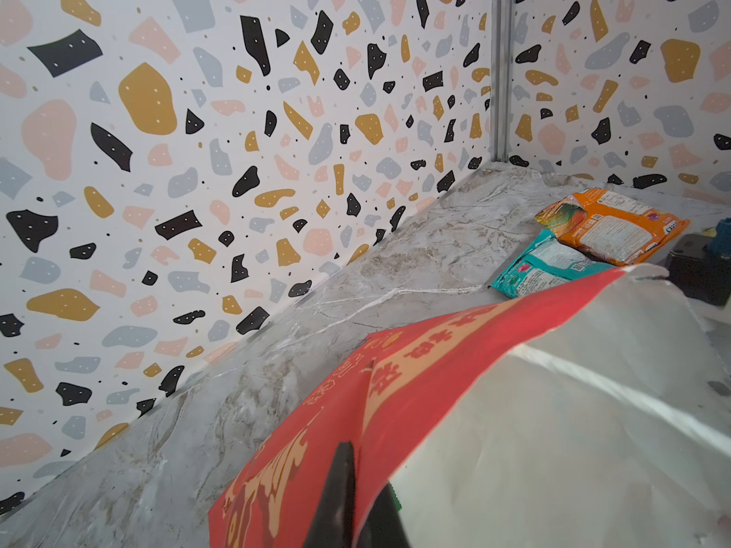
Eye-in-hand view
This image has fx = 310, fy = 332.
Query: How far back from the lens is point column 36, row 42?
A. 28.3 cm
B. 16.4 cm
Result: A
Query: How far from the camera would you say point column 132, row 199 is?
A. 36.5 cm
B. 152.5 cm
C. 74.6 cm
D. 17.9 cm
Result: A
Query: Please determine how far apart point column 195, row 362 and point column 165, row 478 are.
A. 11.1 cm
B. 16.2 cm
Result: B
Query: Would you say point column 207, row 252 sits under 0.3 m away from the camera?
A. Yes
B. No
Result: B
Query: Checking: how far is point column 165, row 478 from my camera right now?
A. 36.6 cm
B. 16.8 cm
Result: A
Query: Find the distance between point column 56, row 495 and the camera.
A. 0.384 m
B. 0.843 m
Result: A
